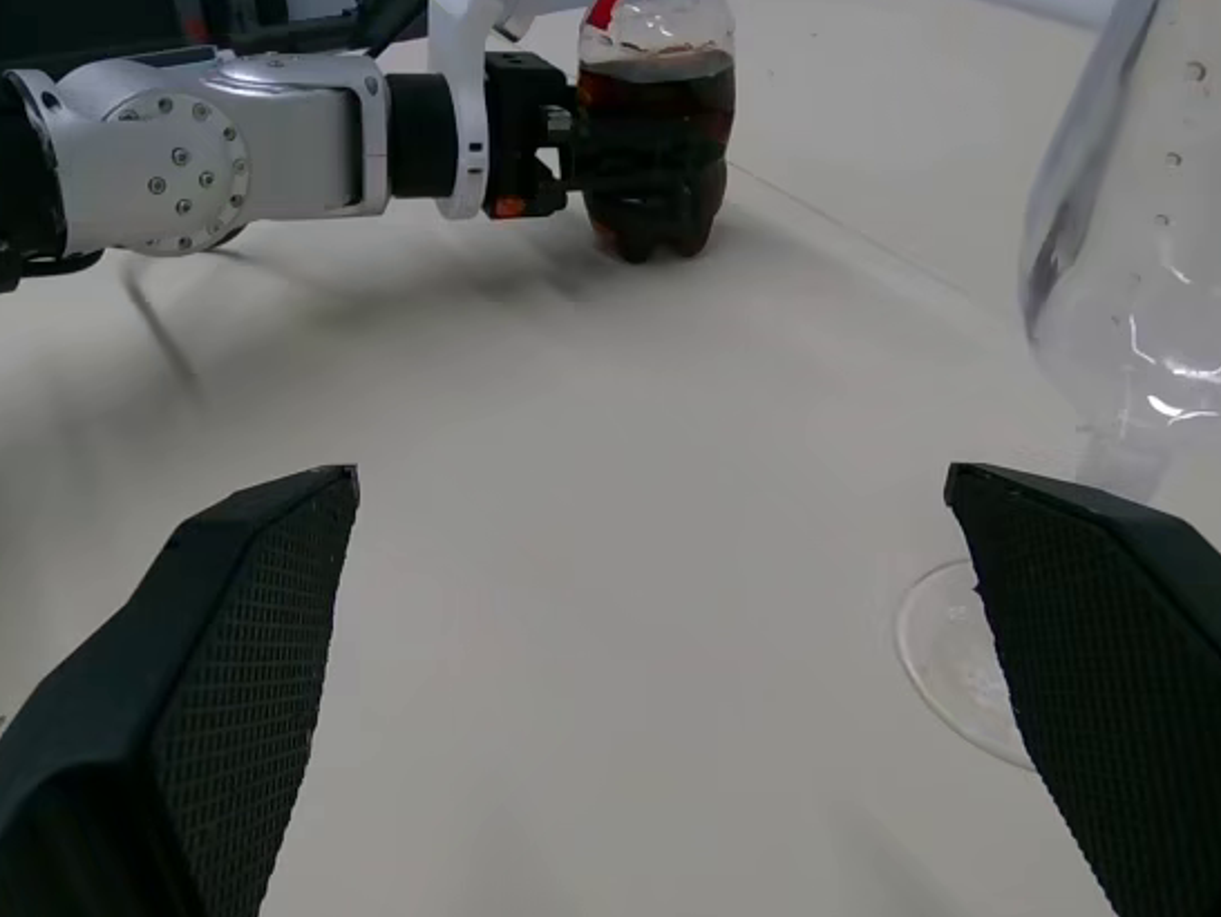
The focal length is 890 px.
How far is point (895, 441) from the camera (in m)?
0.31
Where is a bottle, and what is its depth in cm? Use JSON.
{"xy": [654, 88], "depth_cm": 35.6}
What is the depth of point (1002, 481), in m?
0.09
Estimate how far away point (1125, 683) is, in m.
0.07
